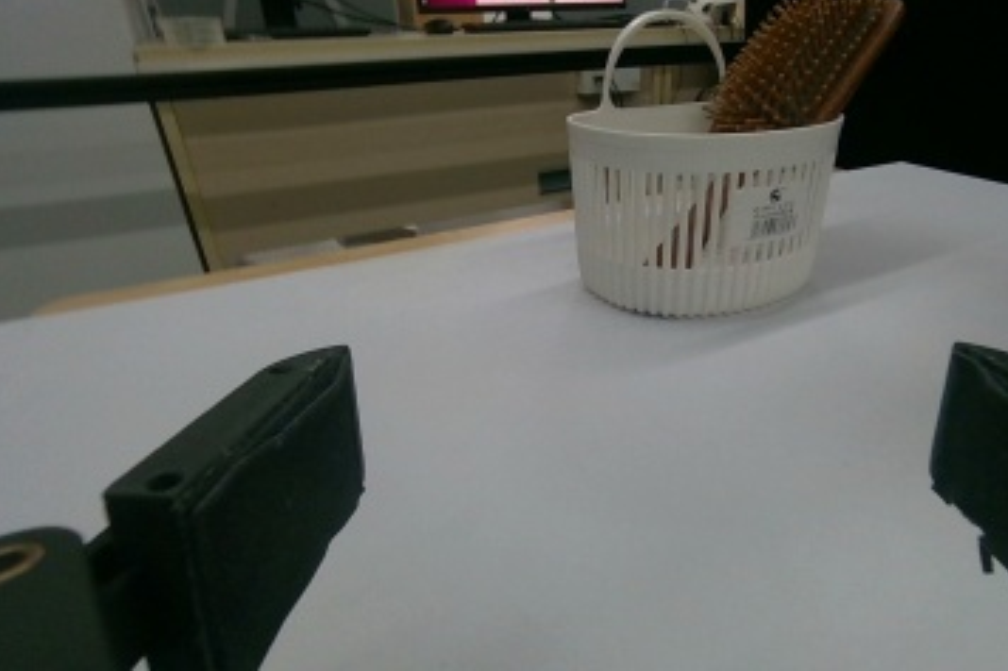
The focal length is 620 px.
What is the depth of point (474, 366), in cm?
30.5
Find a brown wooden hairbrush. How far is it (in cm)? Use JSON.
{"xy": [814, 49], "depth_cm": 35.9}
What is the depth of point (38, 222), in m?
1.115
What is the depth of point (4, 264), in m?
1.113
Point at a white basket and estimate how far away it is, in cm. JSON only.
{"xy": [695, 199], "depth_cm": 30.7}
